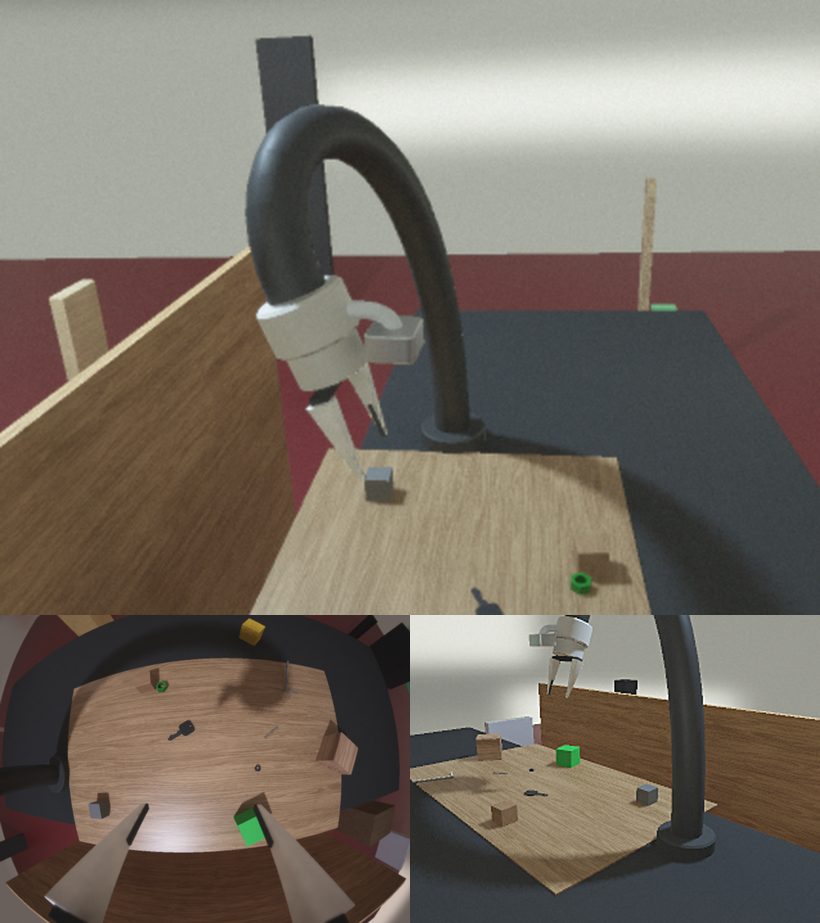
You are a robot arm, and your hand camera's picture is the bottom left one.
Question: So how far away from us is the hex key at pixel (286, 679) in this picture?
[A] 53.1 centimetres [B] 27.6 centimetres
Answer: B

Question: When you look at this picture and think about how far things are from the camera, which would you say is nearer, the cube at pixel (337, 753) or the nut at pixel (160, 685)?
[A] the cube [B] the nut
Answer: A

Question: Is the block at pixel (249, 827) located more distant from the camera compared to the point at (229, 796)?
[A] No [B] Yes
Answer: A

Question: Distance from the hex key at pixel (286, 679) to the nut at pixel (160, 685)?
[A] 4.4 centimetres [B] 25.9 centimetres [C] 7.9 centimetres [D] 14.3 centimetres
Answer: B

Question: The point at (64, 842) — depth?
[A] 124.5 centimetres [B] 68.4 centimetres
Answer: A

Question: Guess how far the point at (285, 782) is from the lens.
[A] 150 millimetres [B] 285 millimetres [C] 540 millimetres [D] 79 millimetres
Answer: B

